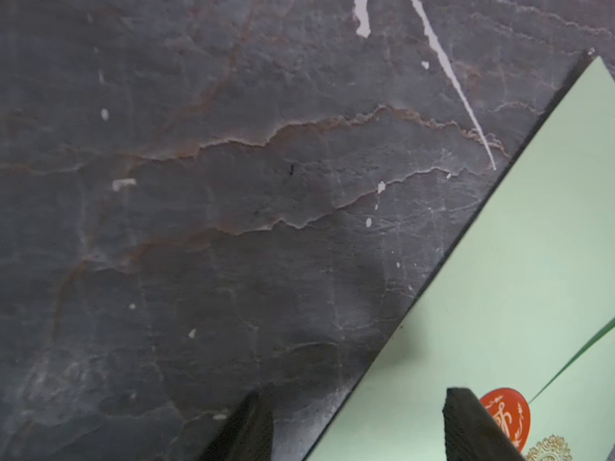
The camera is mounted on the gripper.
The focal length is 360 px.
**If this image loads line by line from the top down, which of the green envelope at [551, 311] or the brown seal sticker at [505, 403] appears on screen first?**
The green envelope.

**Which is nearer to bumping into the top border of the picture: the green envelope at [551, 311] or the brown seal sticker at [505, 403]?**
The green envelope.

